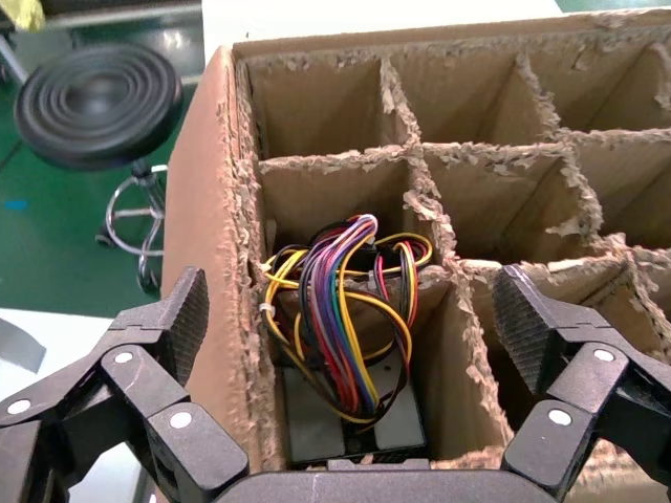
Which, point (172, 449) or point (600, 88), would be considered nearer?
point (172, 449)

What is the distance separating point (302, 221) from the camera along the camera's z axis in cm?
29.0

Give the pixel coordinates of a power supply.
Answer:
(356, 421)

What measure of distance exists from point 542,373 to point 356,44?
24.4 centimetres

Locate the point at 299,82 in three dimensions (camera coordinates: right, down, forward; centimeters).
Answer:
(-2.4, -11.2, 30.3)

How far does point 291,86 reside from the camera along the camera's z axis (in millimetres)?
305

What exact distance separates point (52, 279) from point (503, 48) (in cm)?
139.0

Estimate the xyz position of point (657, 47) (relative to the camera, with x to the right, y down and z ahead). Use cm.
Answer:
(21.7, -13.8, 31.5)

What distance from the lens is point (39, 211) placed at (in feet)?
4.65

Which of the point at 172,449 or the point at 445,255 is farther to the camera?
the point at 445,255

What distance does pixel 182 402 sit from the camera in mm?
84

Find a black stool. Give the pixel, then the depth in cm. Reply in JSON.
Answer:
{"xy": [96, 104], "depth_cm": 88.9}

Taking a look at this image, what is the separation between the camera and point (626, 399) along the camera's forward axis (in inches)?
3.75

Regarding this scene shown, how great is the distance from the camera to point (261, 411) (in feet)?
0.58

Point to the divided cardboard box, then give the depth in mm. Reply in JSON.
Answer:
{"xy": [207, 210], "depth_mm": 232}

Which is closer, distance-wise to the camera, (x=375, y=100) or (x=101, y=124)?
(x=375, y=100)

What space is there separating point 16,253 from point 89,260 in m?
0.24

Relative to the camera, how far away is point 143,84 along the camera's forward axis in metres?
0.91

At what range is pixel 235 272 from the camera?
199 millimetres
